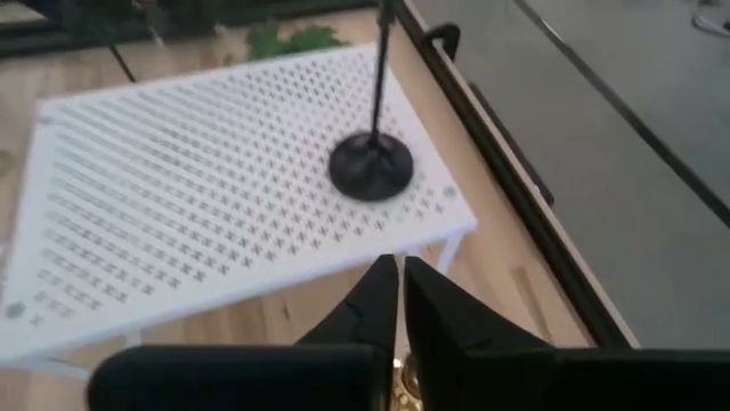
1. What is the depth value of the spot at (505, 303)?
15.8 inches
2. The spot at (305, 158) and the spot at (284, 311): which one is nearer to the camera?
the spot at (305, 158)
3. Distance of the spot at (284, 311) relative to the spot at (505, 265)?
9.9 inches
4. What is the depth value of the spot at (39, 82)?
21.4 inches
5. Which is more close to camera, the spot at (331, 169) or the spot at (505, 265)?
the spot at (331, 169)
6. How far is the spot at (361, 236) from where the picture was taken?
10.3 inches
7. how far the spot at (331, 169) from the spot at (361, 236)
2.3 inches
